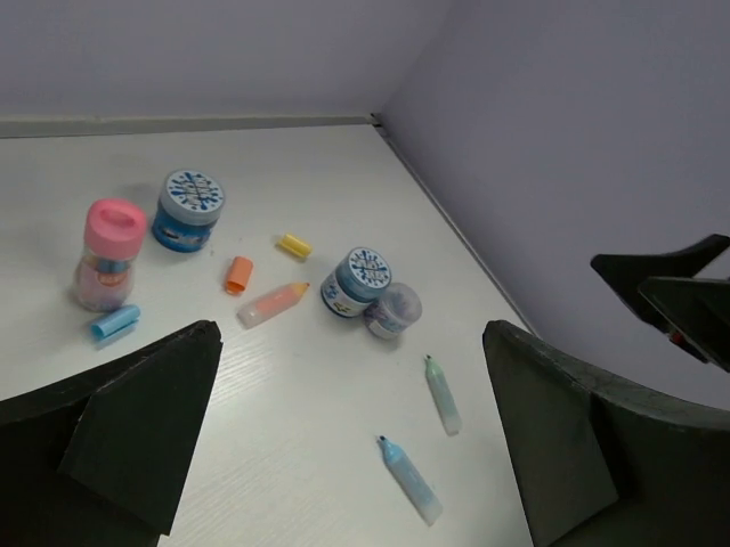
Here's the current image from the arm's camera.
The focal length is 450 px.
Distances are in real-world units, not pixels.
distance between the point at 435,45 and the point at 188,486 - 81 centimetres.
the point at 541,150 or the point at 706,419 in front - The point at 706,419.
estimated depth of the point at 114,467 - 9 centimetres.
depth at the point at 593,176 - 70 centimetres.
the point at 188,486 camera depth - 38 centimetres.
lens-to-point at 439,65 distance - 83 centimetres.
